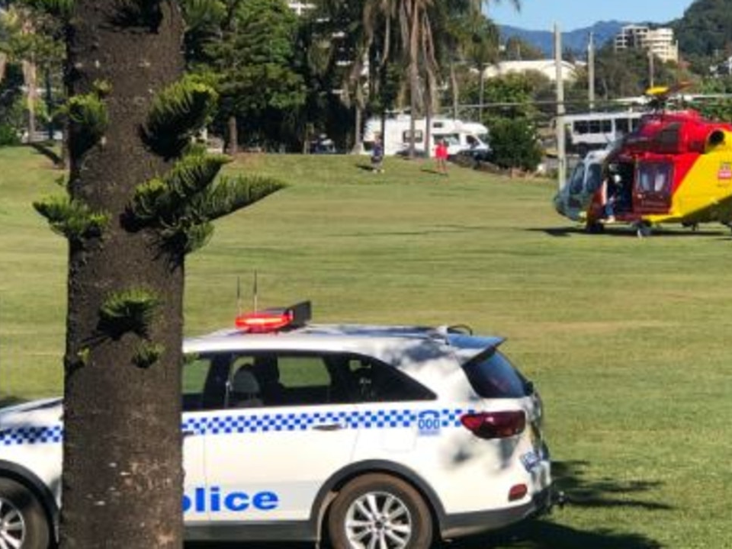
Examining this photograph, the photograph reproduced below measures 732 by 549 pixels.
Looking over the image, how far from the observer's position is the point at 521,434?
29.6ft

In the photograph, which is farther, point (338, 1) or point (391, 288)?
point (338, 1)

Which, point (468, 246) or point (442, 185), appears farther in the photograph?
point (442, 185)

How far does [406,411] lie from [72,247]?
16.1 feet

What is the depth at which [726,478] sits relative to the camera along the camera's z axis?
12082mm

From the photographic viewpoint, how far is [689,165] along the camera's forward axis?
39088 millimetres

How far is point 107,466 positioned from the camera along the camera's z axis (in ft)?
14.1

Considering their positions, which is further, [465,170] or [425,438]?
[465,170]

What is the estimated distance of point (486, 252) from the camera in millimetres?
36972

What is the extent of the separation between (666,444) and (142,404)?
9.99 metres

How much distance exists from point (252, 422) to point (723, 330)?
1451 centimetres

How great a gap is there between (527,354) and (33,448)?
38.3ft

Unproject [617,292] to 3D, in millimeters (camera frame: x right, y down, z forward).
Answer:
(4465, 319, 28238)

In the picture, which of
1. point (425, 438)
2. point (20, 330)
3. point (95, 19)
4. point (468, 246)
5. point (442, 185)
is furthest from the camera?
point (442, 185)

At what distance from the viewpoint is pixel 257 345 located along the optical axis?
9520 mm

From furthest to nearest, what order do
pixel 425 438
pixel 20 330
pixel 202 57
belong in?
pixel 20 330
pixel 425 438
pixel 202 57

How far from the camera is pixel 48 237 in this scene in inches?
1692

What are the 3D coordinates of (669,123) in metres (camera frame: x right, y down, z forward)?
(7.55, -3.75, 39.54)

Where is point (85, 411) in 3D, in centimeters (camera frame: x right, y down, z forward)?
(-75, 37, 432)

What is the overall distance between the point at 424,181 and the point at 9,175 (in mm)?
18561

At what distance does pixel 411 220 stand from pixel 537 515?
41.4 meters

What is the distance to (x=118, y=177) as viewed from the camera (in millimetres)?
4249

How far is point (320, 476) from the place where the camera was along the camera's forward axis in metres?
9.06
